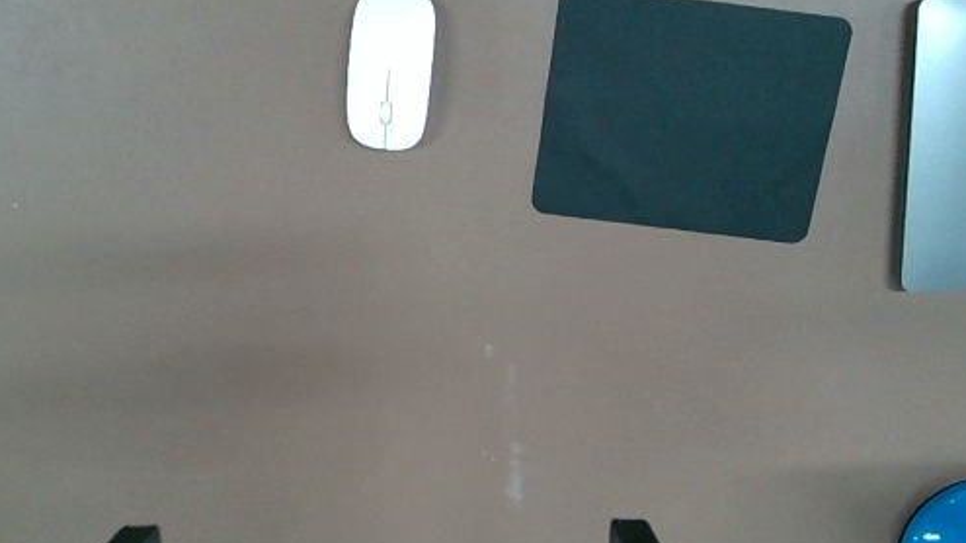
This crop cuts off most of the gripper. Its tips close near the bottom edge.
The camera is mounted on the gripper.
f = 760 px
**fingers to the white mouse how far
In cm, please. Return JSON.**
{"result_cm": 42.5}

